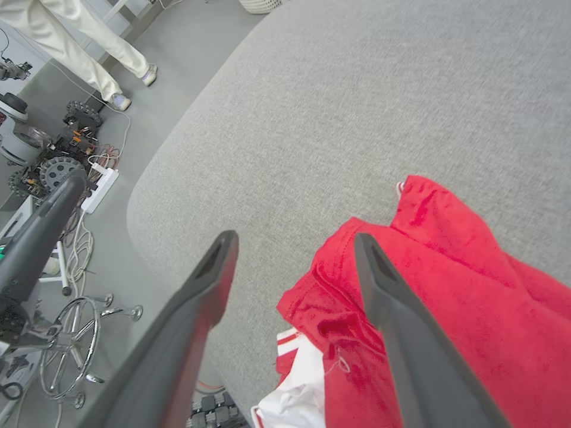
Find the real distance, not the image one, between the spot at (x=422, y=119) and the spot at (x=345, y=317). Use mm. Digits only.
169
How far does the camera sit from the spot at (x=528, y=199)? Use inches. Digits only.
6.7
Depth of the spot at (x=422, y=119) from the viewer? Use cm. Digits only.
23.4
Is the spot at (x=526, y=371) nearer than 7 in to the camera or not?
yes
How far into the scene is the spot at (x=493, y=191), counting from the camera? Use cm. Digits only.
18.3
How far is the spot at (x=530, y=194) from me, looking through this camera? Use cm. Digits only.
17.1
